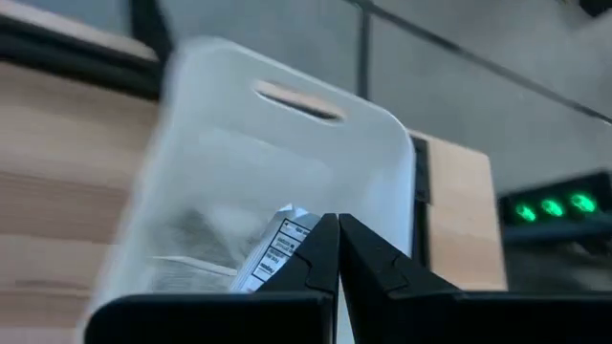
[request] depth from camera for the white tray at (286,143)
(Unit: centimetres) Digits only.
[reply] 22.6
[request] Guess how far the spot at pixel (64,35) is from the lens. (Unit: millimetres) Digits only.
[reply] 187
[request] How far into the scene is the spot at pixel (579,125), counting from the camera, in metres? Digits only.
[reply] 2.175
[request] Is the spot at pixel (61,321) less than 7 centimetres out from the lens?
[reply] No.
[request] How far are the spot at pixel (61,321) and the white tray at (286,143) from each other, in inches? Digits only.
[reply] 6.5
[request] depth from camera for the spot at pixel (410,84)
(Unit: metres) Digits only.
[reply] 1.519
